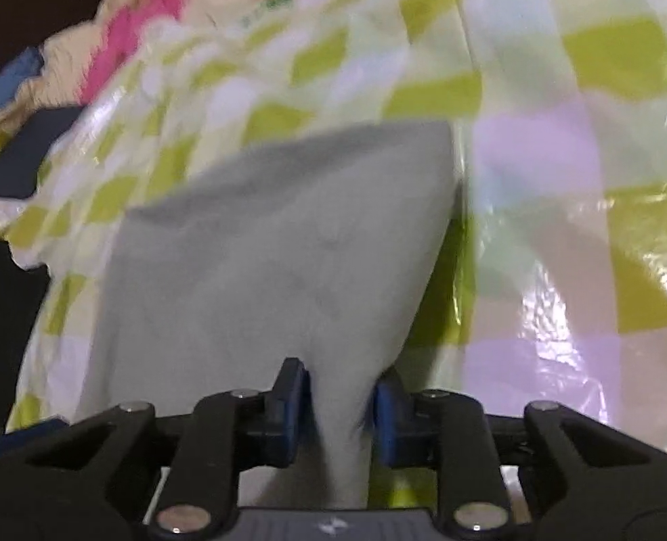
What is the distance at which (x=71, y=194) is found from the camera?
528 mm

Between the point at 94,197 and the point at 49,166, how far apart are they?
259 millimetres

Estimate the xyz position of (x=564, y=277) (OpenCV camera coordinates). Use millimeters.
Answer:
(82, 3, 167)

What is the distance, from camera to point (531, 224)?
0.18m

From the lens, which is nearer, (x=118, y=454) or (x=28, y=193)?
(x=118, y=454)

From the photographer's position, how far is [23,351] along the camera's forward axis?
414mm

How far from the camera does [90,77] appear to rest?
810 millimetres

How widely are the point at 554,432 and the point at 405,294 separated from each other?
0.07m

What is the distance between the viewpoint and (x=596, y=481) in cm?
6.2

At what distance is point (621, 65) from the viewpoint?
7.72 inches

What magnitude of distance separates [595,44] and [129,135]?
0.48m

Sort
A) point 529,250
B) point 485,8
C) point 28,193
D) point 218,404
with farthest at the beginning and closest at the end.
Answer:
point 28,193 → point 485,8 → point 529,250 → point 218,404

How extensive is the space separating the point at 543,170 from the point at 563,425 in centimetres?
13.9

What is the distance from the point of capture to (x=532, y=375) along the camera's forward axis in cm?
15.9

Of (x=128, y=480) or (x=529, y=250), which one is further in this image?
(x=529, y=250)

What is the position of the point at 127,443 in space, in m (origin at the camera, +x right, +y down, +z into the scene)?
(-0.033, 0.028, 0.074)

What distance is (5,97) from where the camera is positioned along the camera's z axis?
2.553ft

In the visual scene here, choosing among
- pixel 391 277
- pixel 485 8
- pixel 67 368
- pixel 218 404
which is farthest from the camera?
pixel 67 368

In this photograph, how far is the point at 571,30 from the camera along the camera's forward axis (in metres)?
0.22

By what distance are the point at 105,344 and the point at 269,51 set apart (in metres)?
0.33

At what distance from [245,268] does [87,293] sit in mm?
244

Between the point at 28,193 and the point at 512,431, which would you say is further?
the point at 28,193

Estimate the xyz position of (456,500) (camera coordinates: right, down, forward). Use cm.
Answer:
(1.7, 3.1, 6.2)
